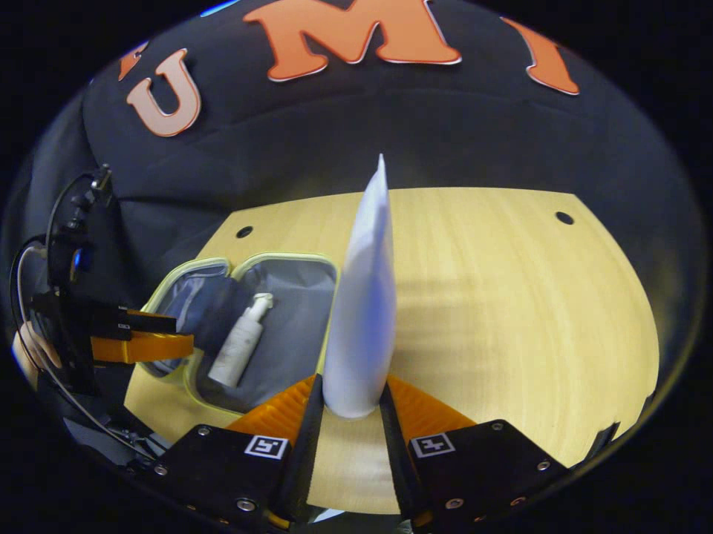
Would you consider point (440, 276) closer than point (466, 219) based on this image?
Yes

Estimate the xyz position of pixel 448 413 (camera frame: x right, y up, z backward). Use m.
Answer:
(0.045, -0.079, -0.087)

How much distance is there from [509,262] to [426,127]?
14.20 inches

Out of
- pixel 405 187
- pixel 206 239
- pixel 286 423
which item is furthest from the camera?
pixel 206 239

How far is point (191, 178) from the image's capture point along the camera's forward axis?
539mm

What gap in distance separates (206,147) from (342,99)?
1.208ft

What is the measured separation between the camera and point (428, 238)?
0.481 meters

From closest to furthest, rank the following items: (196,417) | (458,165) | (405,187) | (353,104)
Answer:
(196,417) < (353,104) < (458,165) < (405,187)

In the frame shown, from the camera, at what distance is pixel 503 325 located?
32.0 cm

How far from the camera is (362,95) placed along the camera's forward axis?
355 millimetres

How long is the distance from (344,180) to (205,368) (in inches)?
22.80

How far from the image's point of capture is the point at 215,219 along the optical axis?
73.9 cm

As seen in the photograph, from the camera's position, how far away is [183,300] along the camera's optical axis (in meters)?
0.426

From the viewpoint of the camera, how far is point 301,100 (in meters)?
0.365

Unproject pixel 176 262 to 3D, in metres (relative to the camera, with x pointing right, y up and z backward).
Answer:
(-0.739, 0.026, -0.777)

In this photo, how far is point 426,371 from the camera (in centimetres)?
30.2

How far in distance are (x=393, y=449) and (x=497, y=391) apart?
0.288 metres

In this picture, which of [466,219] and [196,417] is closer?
[196,417]

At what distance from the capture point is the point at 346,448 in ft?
0.744

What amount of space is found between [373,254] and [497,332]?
32.0 cm

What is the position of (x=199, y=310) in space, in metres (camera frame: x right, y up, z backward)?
(-0.305, -0.094, -0.384)

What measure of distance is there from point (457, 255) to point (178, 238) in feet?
3.086
